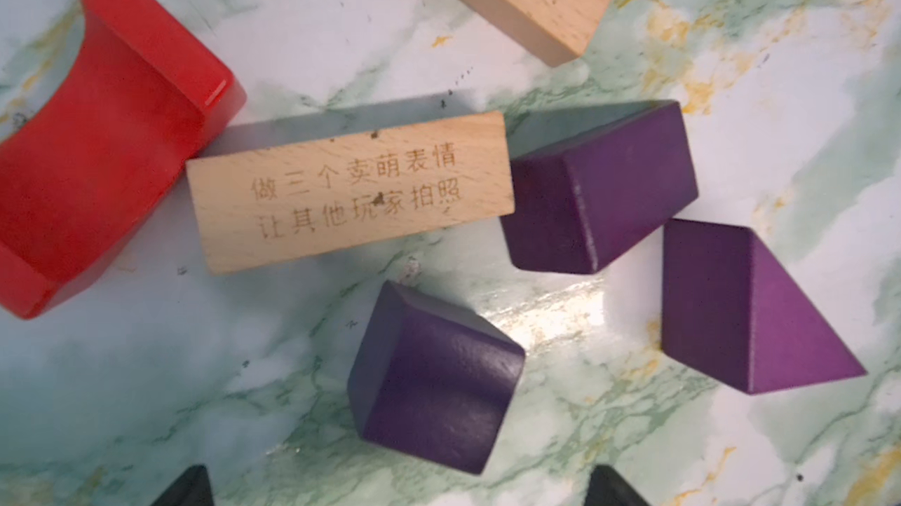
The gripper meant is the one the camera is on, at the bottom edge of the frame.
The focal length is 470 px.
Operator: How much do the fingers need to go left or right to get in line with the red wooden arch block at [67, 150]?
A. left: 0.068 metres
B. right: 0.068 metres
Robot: A.
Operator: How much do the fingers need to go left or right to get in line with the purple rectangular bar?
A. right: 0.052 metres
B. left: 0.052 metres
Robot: A.
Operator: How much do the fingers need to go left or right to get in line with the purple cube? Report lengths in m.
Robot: Right: 0.009 metres.
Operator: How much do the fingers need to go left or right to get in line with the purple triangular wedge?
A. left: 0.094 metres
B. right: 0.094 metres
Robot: B.
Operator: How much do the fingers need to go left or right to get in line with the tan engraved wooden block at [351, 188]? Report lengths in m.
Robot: Left: 0.009 metres.
